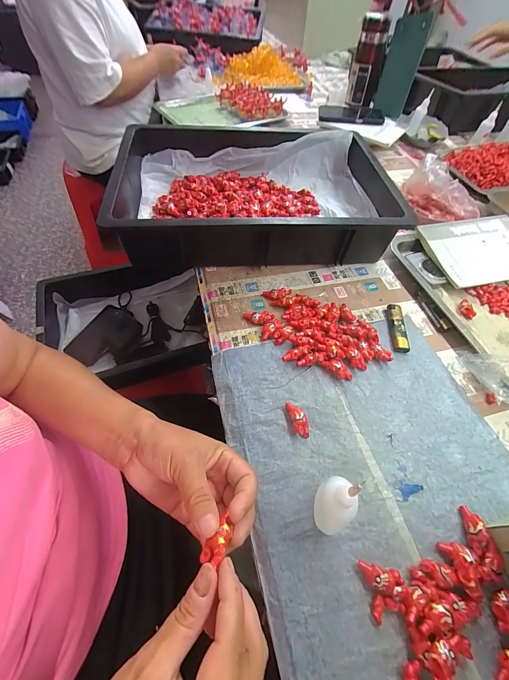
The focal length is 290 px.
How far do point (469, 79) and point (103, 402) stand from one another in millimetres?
1431

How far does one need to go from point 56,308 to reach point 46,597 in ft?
2.034

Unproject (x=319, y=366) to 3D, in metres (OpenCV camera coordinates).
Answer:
(0.085, 0.034, 0.380)

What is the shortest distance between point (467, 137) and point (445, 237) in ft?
1.646

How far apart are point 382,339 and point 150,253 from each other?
0.374 m

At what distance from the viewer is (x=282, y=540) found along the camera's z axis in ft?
0.899

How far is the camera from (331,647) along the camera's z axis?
23.5 centimetres

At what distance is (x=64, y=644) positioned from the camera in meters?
0.272

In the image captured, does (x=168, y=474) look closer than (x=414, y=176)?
Yes

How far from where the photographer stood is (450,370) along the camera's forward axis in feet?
1.290

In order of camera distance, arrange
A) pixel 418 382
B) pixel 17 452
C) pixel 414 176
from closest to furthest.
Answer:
pixel 17 452 → pixel 418 382 → pixel 414 176

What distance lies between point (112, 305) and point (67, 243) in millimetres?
1172

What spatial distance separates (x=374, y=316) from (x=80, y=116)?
3.949 feet

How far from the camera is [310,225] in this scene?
1.358 ft

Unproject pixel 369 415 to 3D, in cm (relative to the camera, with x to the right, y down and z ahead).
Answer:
(13.7, 9.0, 34.9)

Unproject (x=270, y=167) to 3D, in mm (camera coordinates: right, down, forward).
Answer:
(34, -359, 609)

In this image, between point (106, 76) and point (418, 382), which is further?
point (106, 76)

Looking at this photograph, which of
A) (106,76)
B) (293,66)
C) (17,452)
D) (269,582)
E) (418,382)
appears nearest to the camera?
(17,452)

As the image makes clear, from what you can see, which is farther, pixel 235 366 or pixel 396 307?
pixel 396 307

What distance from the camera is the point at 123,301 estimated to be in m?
0.762

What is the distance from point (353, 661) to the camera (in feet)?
0.760

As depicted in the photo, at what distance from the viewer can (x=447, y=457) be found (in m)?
0.326

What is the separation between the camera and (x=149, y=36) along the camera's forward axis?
1475 mm
